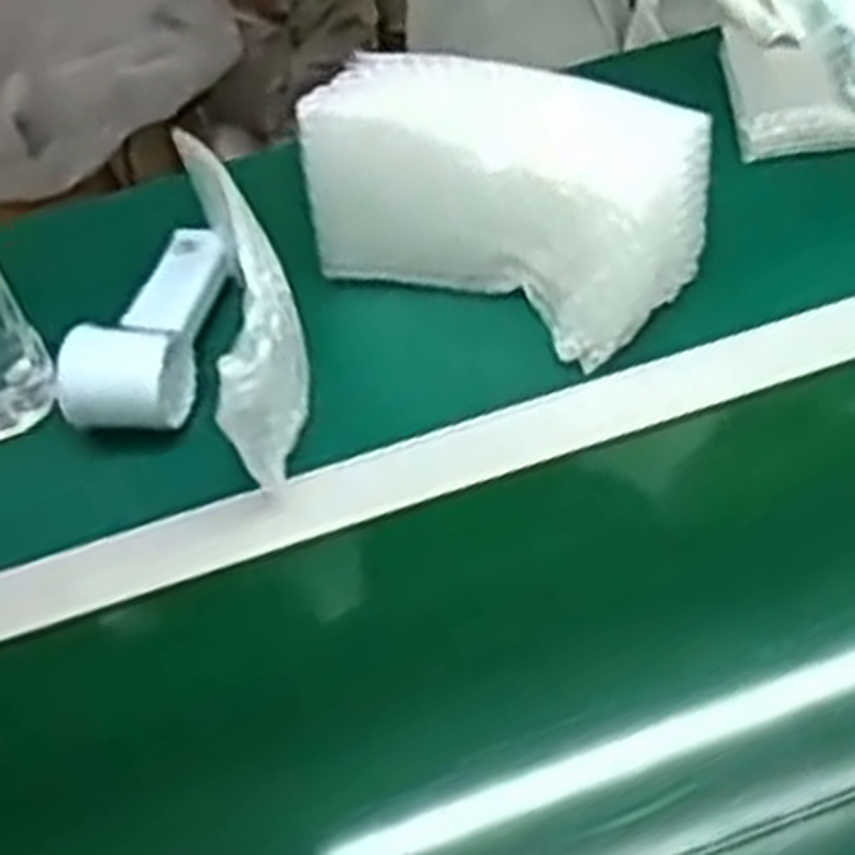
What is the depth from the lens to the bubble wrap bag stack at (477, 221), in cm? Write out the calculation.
Opposite edges: (297, 122), (705, 245)
Actual size across the view ≈ 24.2 cm
Size in pixels = sqrt((705 - 297)^2 + (245 - 122)^2) = 426 px
Focal length ≈ 1470 px
Depth = focal length * actual size / size in pixels = 1470 * 24.2 / 426 = 83.5 cm
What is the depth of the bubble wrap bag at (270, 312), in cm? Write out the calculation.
Opposite edges: (215, 155), (266, 491)
Actual size across the view ≈ 18.1 cm
Size in pixels = sqrt((266 - 215)^2 + (491 - 155)^2) = 340 px
Depth = focal length * actual size / size in pixels = 1470 * 18.1 / 340 = 78.3 cm
